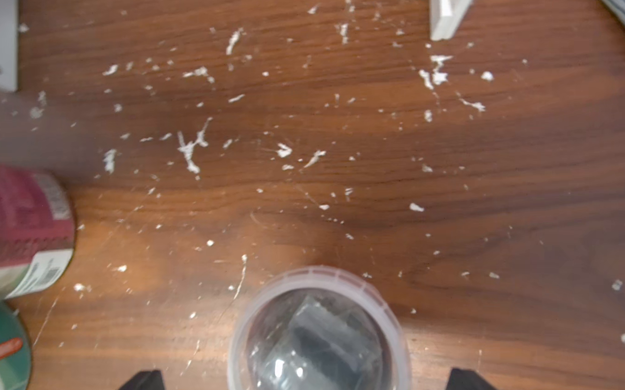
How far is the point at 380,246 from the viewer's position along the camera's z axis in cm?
18.0

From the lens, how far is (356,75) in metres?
0.188

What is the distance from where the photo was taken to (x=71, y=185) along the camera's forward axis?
0.211 metres

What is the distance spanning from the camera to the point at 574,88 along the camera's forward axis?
173 millimetres

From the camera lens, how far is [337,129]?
0.615ft

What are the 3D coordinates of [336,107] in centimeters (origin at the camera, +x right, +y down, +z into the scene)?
(1.4, -4.8, 18.8)

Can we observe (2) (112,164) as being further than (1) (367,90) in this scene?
Yes

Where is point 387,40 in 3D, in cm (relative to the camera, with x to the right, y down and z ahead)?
(4.2, -8.2, 18.7)

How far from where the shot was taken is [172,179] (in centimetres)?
20.0

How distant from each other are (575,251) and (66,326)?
31.7 cm

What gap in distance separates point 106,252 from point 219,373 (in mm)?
109

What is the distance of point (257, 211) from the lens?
19.1cm

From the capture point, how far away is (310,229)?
18.6 centimetres

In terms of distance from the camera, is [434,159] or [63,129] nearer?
[434,159]

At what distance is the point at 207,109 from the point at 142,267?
0.108 metres

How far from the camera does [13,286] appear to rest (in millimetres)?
175

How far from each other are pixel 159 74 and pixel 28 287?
156mm

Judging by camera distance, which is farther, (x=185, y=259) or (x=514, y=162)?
(x=185, y=259)

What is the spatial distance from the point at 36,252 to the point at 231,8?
187mm

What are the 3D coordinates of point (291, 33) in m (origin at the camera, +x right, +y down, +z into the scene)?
(-0.013, -0.092, 0.195)

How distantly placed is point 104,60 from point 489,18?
0.242 metres
